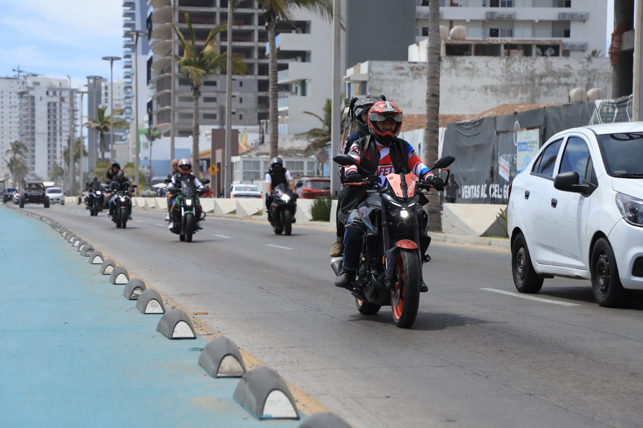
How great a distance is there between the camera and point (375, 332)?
750cm

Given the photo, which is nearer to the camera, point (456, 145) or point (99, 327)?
point (99, 327)

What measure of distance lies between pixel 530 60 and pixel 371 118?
184ft

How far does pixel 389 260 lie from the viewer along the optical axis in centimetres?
746

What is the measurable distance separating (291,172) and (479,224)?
5058 centimetres

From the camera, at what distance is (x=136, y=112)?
7712 centimetres

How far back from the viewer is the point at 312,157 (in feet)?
238

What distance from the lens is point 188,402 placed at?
478 centimetres

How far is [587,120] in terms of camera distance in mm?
23734

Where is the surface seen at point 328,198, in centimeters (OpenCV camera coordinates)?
(27, -58, 3209)

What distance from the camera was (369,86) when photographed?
62312mm

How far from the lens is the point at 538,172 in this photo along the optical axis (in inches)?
408

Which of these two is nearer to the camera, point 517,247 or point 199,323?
point 199,323

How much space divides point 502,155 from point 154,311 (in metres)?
22.0

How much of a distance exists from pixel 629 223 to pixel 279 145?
2736 inches

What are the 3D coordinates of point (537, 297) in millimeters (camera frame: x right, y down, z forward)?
(2438, 946, 9953)

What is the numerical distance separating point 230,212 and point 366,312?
1400 inches

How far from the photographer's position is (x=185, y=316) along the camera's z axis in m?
6.95

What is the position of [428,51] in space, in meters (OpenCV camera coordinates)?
(2.95, -4.49, 24.28)

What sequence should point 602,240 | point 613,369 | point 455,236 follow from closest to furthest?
point 613,369, point 602,240, point 455,236

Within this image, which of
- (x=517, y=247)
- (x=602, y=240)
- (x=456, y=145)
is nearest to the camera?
(x=602, y=240)

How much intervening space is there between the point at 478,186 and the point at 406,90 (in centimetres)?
3289

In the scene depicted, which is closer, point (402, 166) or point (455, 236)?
point (402, 166)
